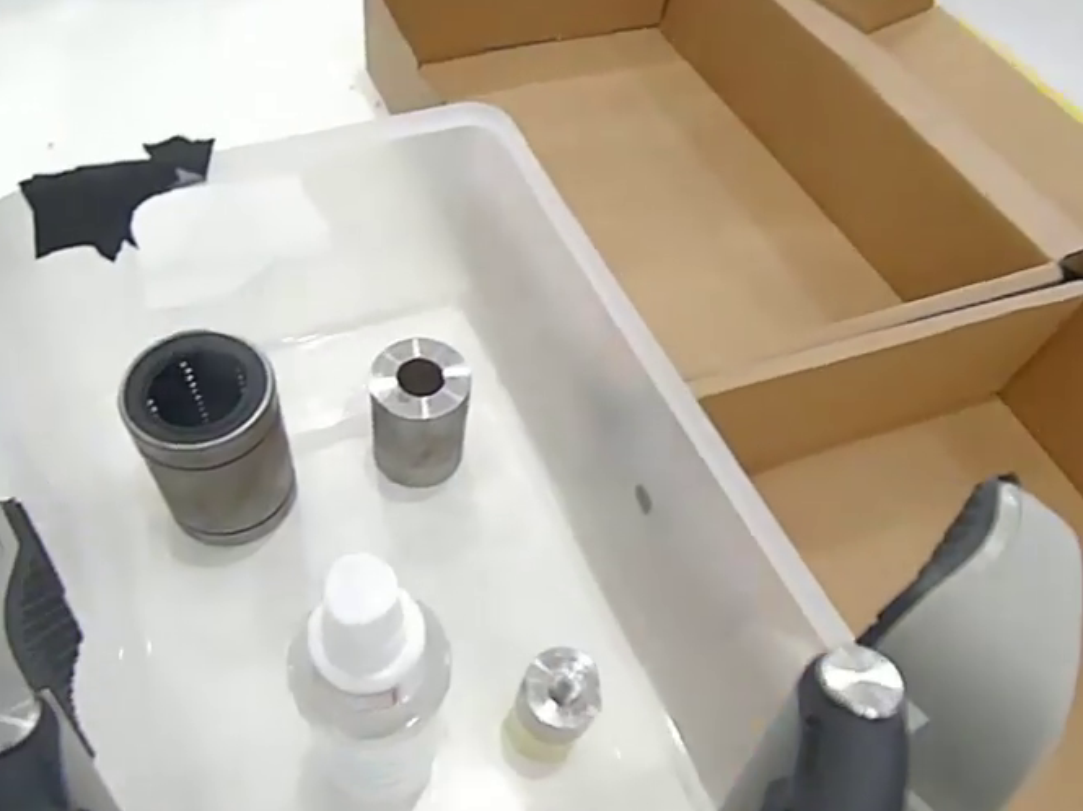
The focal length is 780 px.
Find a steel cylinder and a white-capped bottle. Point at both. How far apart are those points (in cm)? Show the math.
Steel cylinder: at (419, 412), depth ≈ 28.2 cm
White-capped bottle: at (365, 689), depth ≈ 18.5 cm
Difference in the image plane ≈ 7.1 cm
Depth difference = 28.2 − 18.5 = 9.7 cm
Total distance = √(difference in the image plane² + depth difference²) = √(7.1² + 9.7²) = 12.0 cm
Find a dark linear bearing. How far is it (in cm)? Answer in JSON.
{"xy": [209, 433], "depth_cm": 25.0}
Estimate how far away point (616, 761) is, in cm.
27.0
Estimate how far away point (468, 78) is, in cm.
47.9
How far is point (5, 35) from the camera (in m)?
0.492
